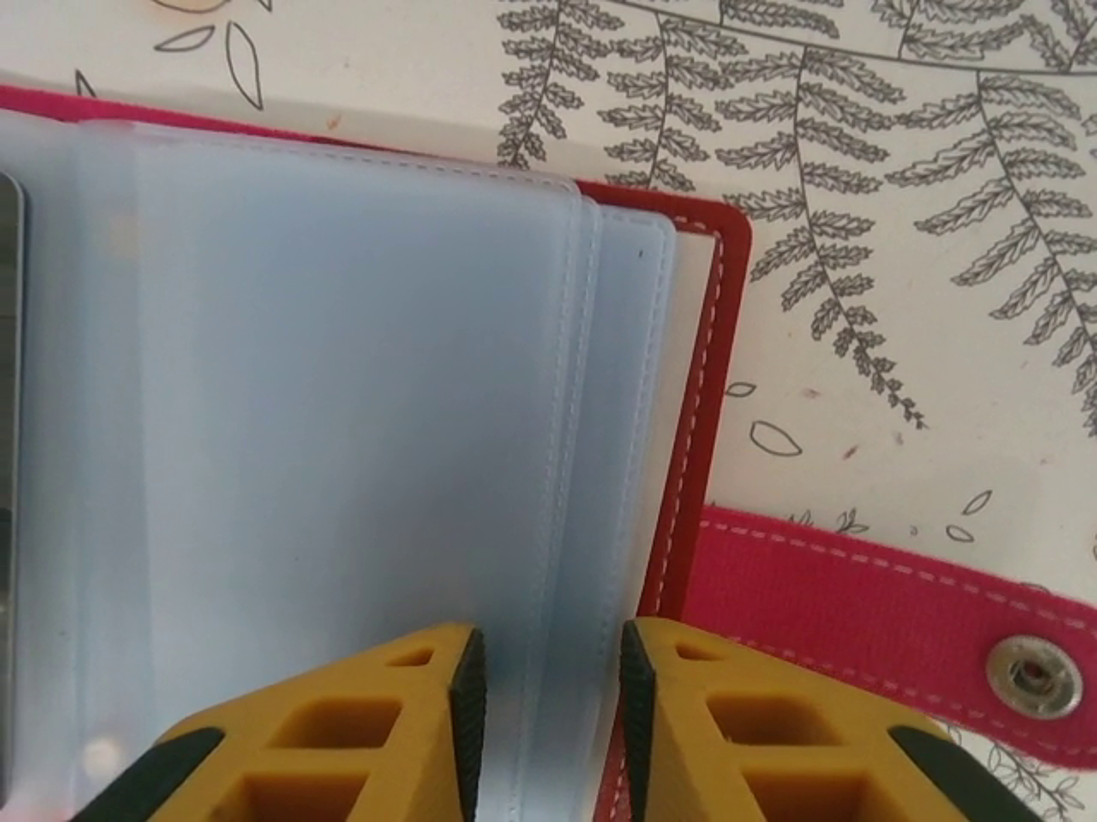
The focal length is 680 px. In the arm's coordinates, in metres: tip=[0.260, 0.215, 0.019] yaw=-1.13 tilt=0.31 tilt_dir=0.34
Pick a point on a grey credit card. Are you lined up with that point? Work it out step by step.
Grey credit card: pixel (12, 204)
Spot straight below the gripper: (553, 639)
Error right in the picture ~ -0.065 m
Error up in the picture ~ 0.061 m
Picture right, in the arm's axes = (cos(yaw), sin(yaw)) = (cos(-1.13), sin(-1.13)) = (0.427, -0.904)
Picture up, in the arm's axes = (-sin(yaw), cos(yaw)) = (0.904, 0.427)
Move = error right * picture right + error up * picture up = -0.065 * (0.427, -0.904) + 0.061 * (0.904, 0.427) = (0.027, 0.085) m
New position = tip + move = (0.260, 0.215) + (0.027, 0.085) = (0.287, 0.300) m
Distance to move = sqrt(0.027**2 + 0.085**2) = 0.089 m
Lined up (within 0.02 m)? 0.089 >= 0.02, so no
